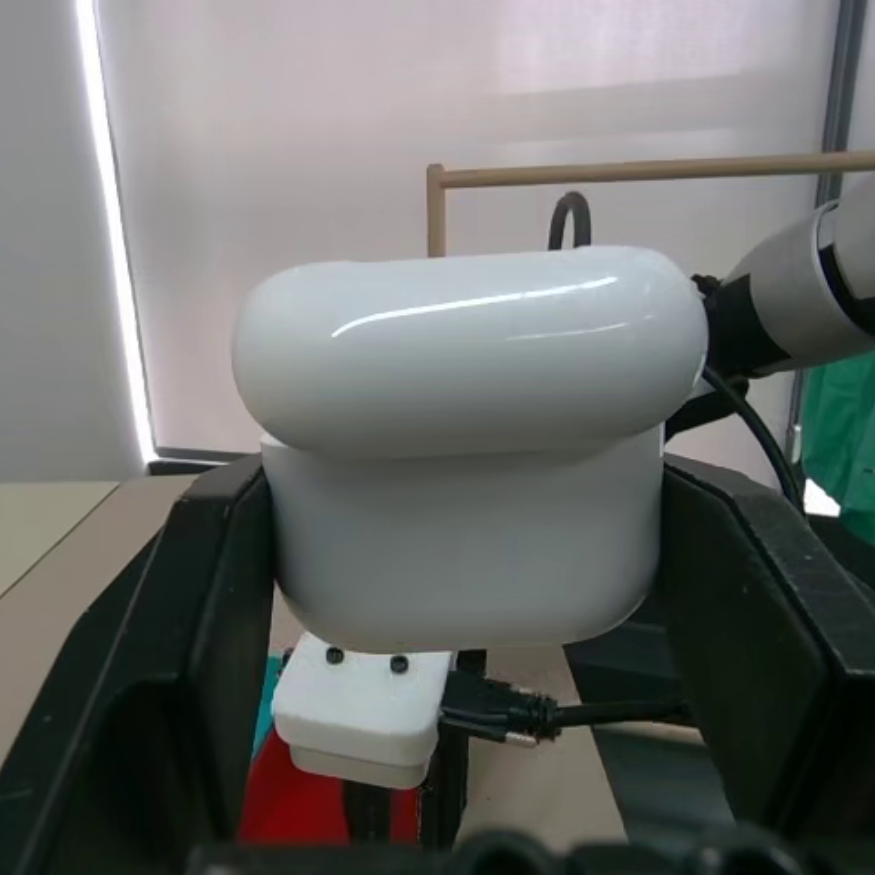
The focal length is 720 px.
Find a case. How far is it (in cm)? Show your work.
Position in the image: (463, 456)
Endpoints: (264, 464), (661, 440)
Size in pixels = sqrt((661 - 264)^2 + (464 - 440)^2) = 398 px
Physical size ≈ 4.8 cm
Distance = focal length * physical size / size in pixels = 720 * 4.8 / 398 = 8.7 cm
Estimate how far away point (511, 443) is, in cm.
8.0
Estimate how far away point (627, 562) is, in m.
0.089
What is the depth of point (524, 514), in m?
0.088
